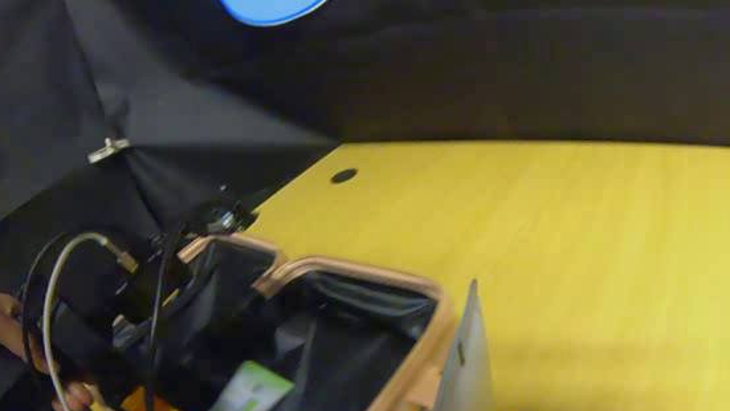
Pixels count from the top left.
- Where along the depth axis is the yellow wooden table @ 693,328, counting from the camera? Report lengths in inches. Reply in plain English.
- Looks like 10.4 inches.
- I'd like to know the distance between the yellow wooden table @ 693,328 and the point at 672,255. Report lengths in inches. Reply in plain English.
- About 4.1 inches apart.
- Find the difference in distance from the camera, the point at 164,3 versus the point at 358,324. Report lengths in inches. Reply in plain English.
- It's 9.4 inches deeper.
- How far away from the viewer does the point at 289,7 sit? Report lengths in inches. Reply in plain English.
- Depth: 23.3 inches.
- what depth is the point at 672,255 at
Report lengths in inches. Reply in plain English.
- The point at 672,255 sits about 13.4 inches away.
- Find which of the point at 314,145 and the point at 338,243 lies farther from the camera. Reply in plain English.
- The point at 314,145, it's more distant.
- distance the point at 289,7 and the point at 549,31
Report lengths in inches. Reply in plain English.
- The distance is about 15.3 inches.
